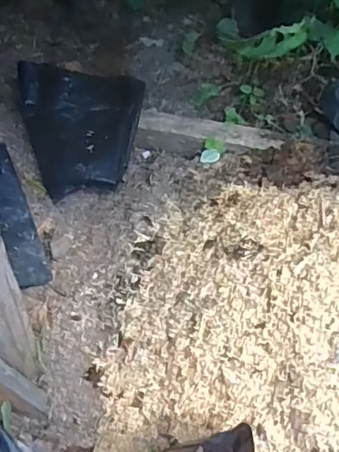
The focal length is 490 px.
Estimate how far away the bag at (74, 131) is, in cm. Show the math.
Endpoints: (53, 64), (54, 202)
Actual span: about 23.5 cm
Apparent span = sqrt((54 - 53)^2 + (202 - 64)^2) = 138 px
Depth = focal length * actual span / apparent span = 490 * 23.5 / 138 = 83.4 cm
